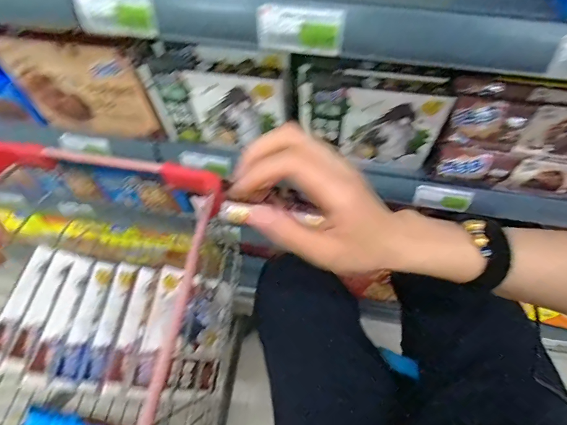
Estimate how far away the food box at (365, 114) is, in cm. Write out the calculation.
Edge pixels: (294, 105), (446, 121)
True size: about 20.9 cm
Size in the image = sqrt((446 - 294)^2 + (121 - 105)^2) = 153 px
Focal length: about 350 px
Depth = focal length * true size / size in the image = 350 * 20.9 / 153 = 47.8 cm
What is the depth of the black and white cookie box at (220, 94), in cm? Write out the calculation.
Edge pixels: (138, 73), (286, 91)
True size: about 21.2 cm
Size in the image = sqrt((286 - 138)^2 + (91 - 73)^2) = 149 px
Depth = focal length * true size / size in the image = 350 * 21.2 / 149 = 49.8 cm
